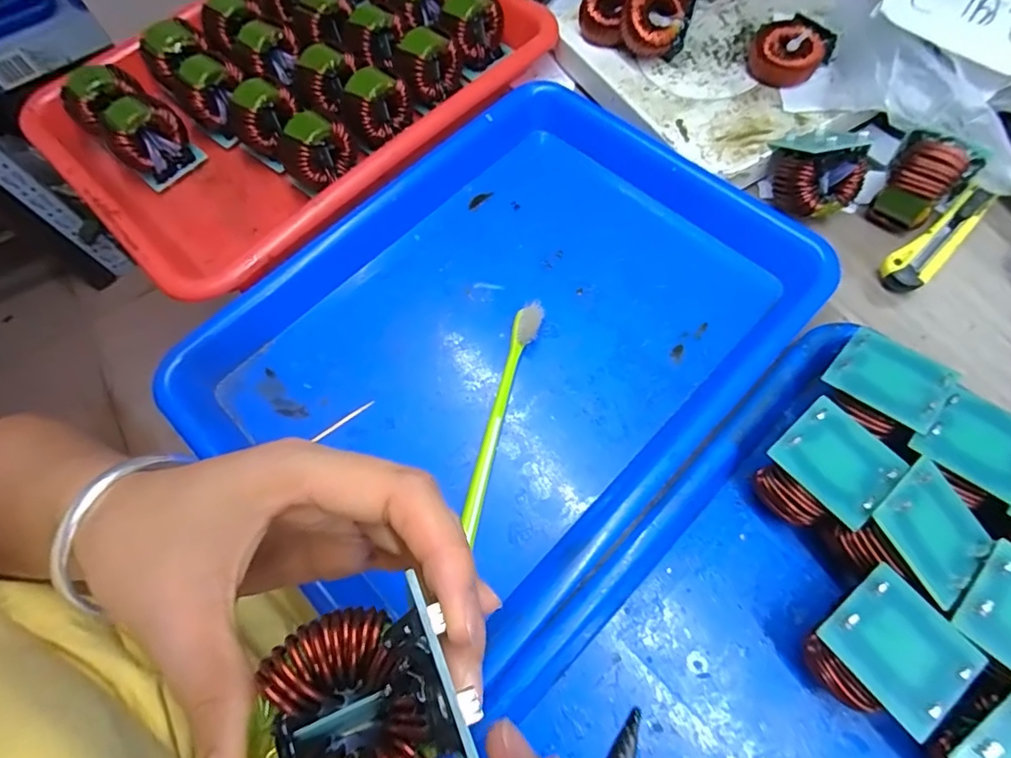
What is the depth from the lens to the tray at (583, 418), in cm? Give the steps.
Edge pixels: (839, 259), (488, 705)
Actual size across the view: about 34.4 cm
Size in pixels = sqrt((839 - 488)^2 + (705 - 259)^2) = 568 px
Focal length: about 530 px
Distance from the camera = focal length * actual size / size in pixels = 530 * 34.4 / 568 = 32.1 cm
